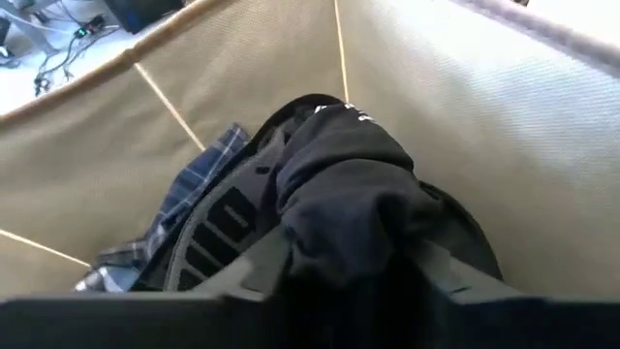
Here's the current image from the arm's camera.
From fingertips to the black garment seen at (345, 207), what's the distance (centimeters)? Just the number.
3.5

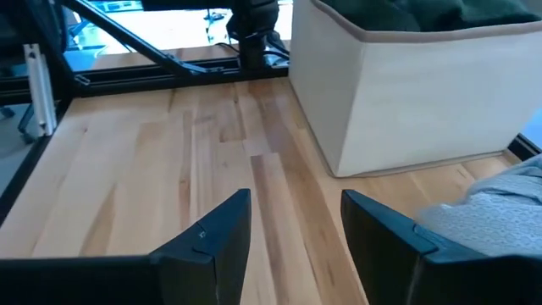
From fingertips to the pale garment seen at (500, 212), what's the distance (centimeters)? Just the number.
26.8

